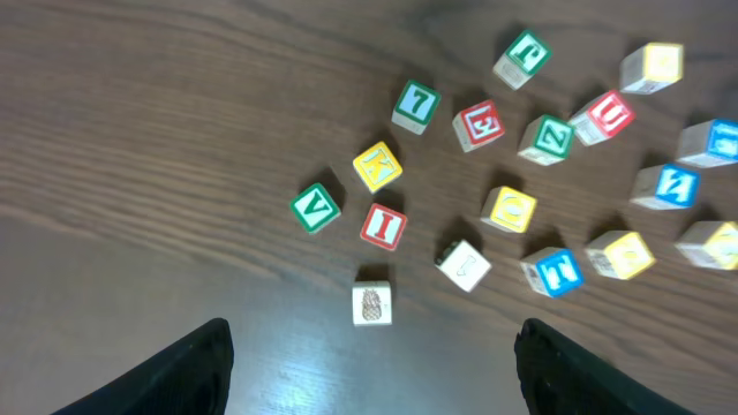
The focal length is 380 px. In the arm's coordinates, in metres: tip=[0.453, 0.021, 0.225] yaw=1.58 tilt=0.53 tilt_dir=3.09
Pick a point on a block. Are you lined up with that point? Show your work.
Block: at (462, 263)
Going straight down, the gripper lands at: (361, 267)
Gap right in the image ~ 0.081 m
Gap up in the image ~ 0.006 m
Image right, in the arm's axes = (cos(yaw), sin(yaw)) = (cos(1.58), sin(1.58)) = (-0.009, 1.000)
Image up, in the arm's axes = (-sin(yaw), cos(yaw)) = (-1.000, -0.009)
Move = gap right * image right + gap up * image up = 0.081 * (-0.009, 1.000) + 0.006 * (-1.000, -0.009) = (-0.007, 0.081) m
New position = tip + move = (0.453, 0.021) + (-0.007, 0.081) = (0.446, 0.102) m
Distance to move = sqrt((-0.007)**2 + 0.081**2) = 0.081 m
Lined up (within 0.02 m)? 0.081 >= 0.02, so no
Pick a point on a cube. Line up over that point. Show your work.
Cube: at (652, 65)
Going straight down, the gripper lands at: (361, 267)
Gap right in the image ~ 0.241 m
Gap up in the image ~ 0.172 m
Image right, in the arm's axes = (cos(yaw), sin(yaw)) = (cos(1.58), sin(1.58)) = (-0.009, 1.000)
Image up, in the arm's axes = (-sin(yaw), cos(yaw)) = (-1.000, -0.009)
Move = gap right * image right + gap up * image up = 0.241 * (-0.009, 1.000) + 0.172 * (-1.000, -0.009) = (-0.174, 0.239) m
New position = tip + move = (0.453, 0.021) + (-0.174, 0.239) = (0.279, 0.260) m
Distance to move = sqrt((-0.174)**2 + 0.239**2) = 0.296 m
Lined up already (within 0.02 m)? 0.296 >= 0.02, so no
